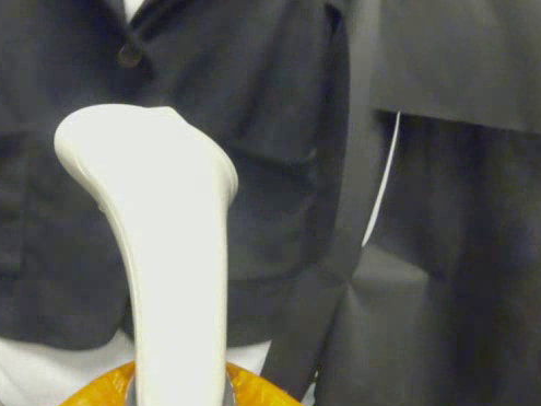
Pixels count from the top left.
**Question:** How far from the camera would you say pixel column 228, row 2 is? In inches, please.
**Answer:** 11.5in

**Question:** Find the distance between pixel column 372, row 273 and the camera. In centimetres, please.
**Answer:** 93.3cm

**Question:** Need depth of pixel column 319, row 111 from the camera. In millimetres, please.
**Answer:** 357mm

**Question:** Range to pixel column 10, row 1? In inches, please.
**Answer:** 8.2in

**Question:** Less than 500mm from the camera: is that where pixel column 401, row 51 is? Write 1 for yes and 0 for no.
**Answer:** 0

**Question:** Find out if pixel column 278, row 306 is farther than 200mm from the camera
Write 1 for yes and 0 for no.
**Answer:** 1

